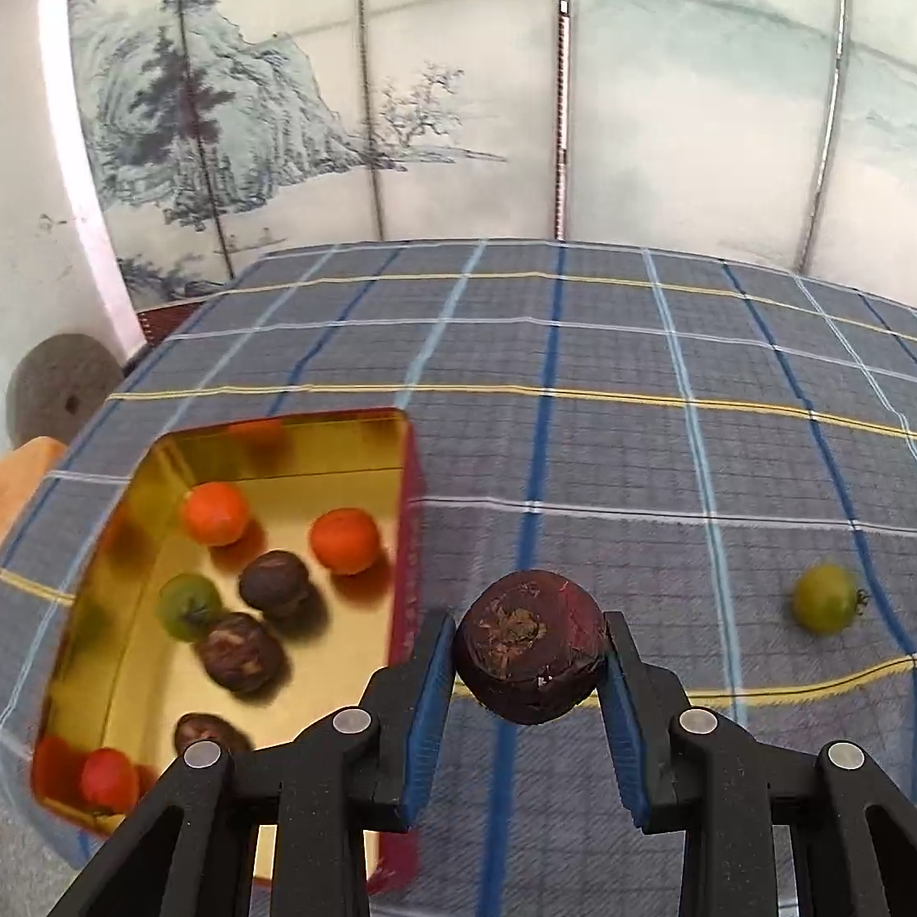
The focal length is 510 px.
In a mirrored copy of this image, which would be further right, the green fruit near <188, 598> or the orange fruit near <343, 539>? the green fruit
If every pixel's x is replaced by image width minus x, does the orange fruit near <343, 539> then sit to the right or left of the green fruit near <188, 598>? left
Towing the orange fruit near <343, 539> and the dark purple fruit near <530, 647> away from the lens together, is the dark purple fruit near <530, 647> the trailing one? yes
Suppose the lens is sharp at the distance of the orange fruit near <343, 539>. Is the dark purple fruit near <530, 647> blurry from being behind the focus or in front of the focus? in front of the focus
